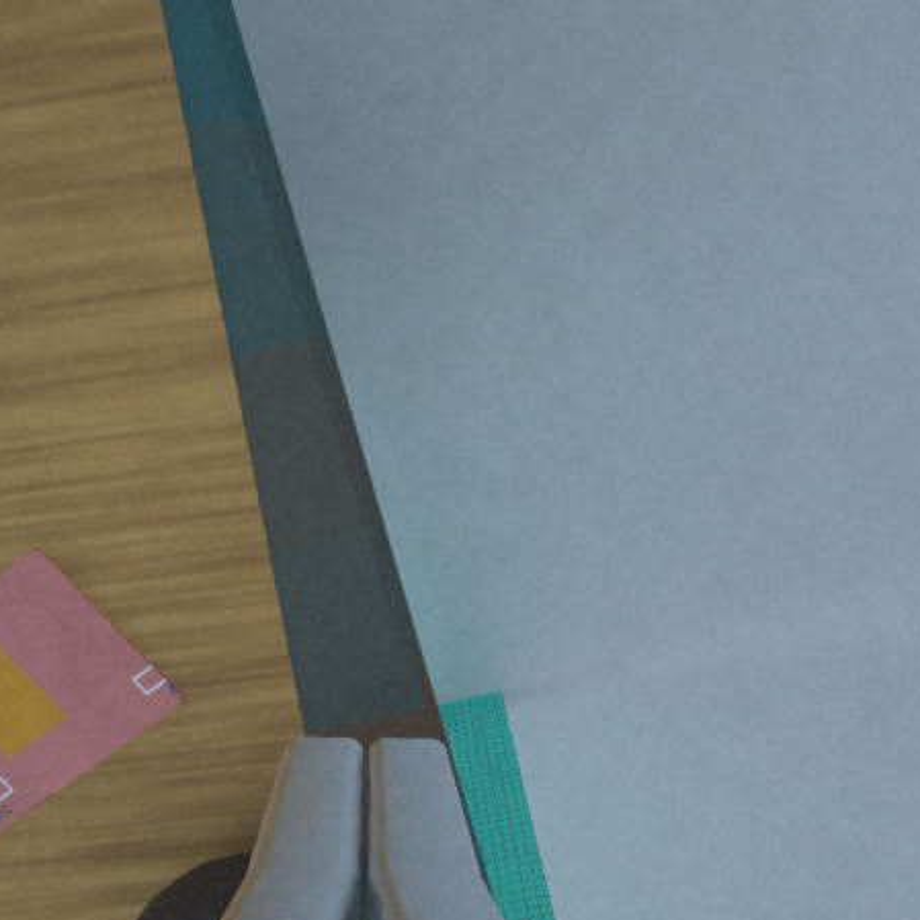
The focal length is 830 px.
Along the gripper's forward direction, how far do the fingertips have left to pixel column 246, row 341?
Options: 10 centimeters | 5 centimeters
10 centimeters
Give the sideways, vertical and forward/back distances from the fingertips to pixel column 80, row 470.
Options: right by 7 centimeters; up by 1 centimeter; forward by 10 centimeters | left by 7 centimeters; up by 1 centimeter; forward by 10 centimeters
left by 7 centimeters; up by 1 centimeter; forward by 10 centimeters
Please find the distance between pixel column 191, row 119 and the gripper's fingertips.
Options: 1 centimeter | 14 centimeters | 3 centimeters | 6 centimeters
14 centimeters
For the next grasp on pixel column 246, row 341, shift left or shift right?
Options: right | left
left
